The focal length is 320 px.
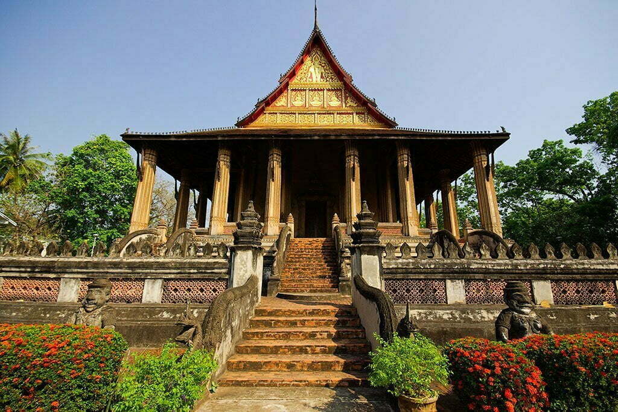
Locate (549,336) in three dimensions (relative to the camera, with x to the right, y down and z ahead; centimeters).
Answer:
(262, 142, 343)

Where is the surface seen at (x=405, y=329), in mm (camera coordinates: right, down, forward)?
(1232, 1574, 4012)

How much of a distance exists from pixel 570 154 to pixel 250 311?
80.9 feet

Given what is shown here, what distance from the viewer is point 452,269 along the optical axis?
6.32m

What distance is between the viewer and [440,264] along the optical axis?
6352 millimetres

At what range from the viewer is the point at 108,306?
191 inches

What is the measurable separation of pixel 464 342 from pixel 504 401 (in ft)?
2.30

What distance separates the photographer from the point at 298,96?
19141 mm

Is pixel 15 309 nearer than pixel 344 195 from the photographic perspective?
Yes

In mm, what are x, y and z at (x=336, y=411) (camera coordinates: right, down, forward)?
(303, 2266, 3482)

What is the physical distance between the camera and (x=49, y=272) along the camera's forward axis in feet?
22.7

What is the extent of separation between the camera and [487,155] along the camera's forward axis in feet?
48.6

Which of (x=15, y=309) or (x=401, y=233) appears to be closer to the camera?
(x=15, y=309)

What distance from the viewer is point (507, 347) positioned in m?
3.20

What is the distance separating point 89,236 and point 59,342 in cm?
2327

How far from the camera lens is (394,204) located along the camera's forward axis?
18547 millimetres

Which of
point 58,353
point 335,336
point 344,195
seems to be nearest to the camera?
point 58,353

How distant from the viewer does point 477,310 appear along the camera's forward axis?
5.81m

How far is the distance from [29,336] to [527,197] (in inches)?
1210

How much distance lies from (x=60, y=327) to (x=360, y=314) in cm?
433

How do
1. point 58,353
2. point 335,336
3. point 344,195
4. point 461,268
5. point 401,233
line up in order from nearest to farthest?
point 58,353 → point 335,336 → point 461,268 → point 401,233 → point 344,195

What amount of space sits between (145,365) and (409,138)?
1431 centimetres
